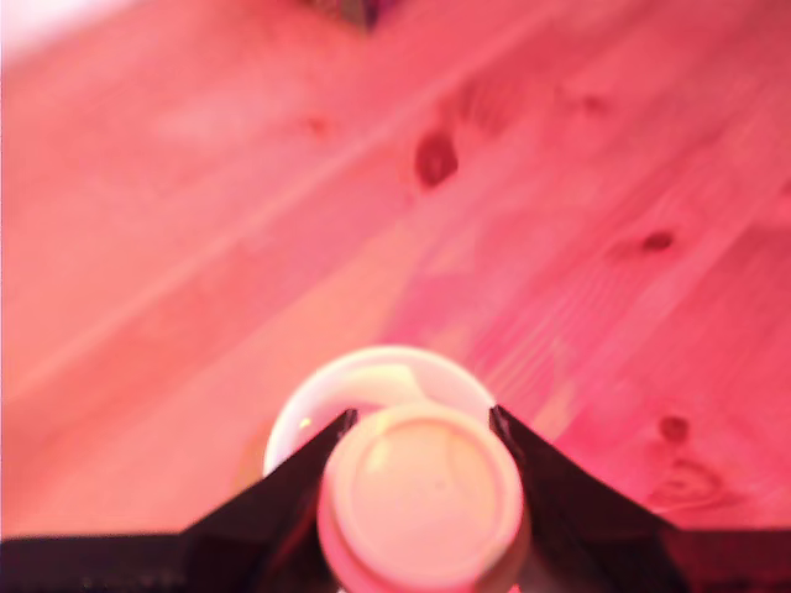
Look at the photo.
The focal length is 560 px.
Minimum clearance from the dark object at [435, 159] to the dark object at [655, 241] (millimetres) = 113
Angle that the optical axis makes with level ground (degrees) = 65
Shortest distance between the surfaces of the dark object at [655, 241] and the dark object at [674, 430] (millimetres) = 93
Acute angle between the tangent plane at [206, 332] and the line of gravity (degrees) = 90
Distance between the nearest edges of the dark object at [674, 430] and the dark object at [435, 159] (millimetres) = 171
